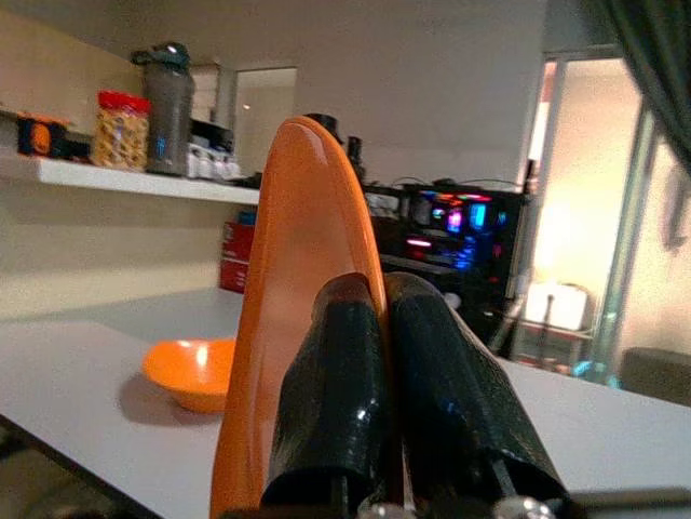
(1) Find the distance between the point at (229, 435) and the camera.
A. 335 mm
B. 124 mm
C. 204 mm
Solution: C
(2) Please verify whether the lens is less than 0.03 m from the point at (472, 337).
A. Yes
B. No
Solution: B
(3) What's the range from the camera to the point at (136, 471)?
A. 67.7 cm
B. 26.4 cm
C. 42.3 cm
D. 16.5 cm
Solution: C
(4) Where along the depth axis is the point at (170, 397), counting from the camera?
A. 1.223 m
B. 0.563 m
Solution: B
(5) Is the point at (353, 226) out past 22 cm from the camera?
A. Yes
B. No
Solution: B
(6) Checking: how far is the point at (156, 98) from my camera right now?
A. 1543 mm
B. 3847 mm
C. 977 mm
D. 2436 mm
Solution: C
